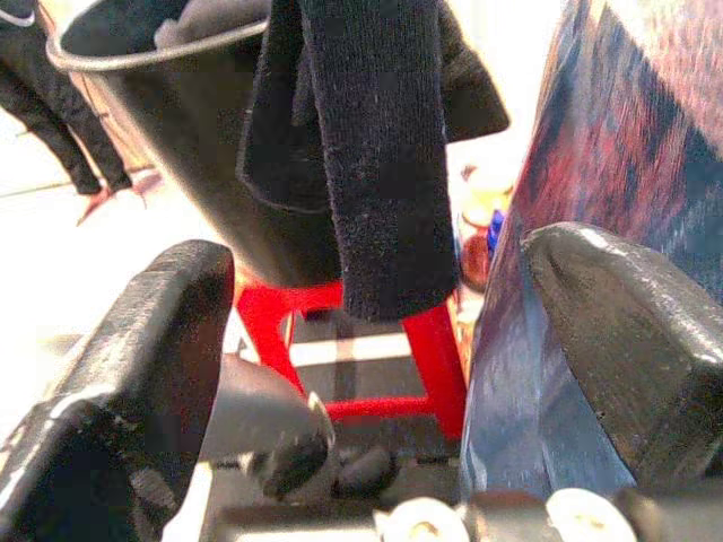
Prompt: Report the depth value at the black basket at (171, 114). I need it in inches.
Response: About 12.4 in from the camera.

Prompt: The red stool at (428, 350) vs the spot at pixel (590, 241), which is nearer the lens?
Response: Closer: the spot at pixel (590, 241)

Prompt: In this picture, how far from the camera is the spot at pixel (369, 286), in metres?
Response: It's about 0.154 m away.

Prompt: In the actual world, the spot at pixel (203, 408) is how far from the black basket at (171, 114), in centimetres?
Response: Around 29.1 cm.

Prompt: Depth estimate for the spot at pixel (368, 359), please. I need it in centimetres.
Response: Close to 87.2 cm.

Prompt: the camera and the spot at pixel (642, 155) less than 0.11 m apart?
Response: no

